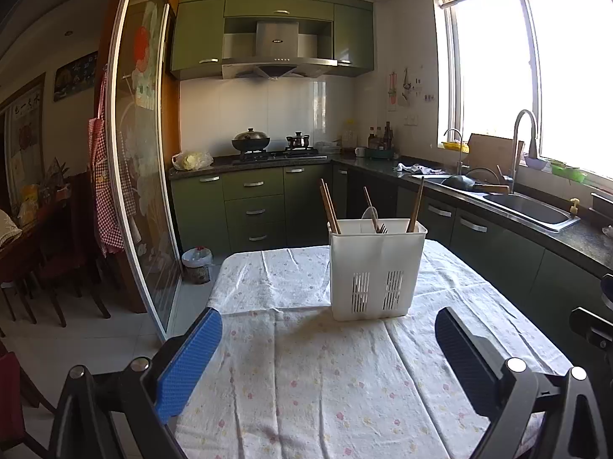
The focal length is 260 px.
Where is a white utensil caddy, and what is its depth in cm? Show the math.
Pixel: (377, 268)
Opposite edges: (330, 270), (418, 268)
Apparent size = √((418 − 330)² + (270 − 268)²) = 88 px
Actual size ≈ 13.7 cm
Depth = focal length × actual size / apparent size = 260 × 13.7 / 88 = 40.5 cm
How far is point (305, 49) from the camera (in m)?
2.04
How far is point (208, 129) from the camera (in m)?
2.05
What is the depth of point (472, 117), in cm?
142.4
